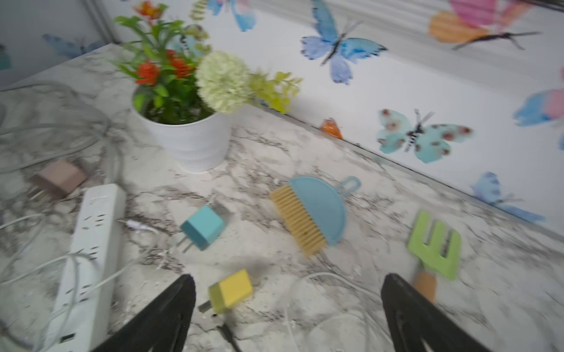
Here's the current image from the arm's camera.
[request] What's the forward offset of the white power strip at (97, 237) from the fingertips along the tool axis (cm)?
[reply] Still 12.6 cm.
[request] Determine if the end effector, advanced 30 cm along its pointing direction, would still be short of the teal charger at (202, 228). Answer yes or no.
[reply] no
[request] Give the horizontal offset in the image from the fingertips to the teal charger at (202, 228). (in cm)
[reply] That's 11.1 cm left.
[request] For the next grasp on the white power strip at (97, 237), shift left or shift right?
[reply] Confirmed: left.
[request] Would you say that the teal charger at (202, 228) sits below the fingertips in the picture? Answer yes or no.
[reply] No.
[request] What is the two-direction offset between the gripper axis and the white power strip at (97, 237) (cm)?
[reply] It's 23.9 cm left and 9.1 cm down in the gripper's frame.
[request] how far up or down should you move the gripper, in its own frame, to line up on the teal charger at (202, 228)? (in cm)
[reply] In the gripper's frame, the vertical correction needed to align with the teal charger at (202, 228) is 9.3 cm down.
